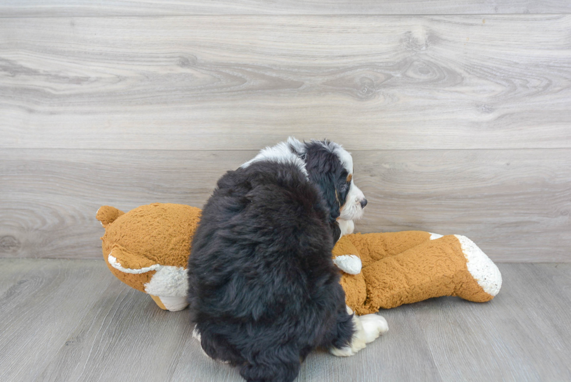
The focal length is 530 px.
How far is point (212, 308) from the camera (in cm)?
76.2
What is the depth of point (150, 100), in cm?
105.1
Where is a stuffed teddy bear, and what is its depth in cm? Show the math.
Pixel: (359, 258)
Edges: (102, 244), (499, 276)
Size in the image = sqrt((499 - 102)^2 + (276 - 244)^2) = 398 px
Real size: about 70.0 cm
Distance from the camera = focal length * real size / size in the image = 530 * 70.0 / 398 = 93.2 cm
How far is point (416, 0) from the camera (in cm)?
98.6
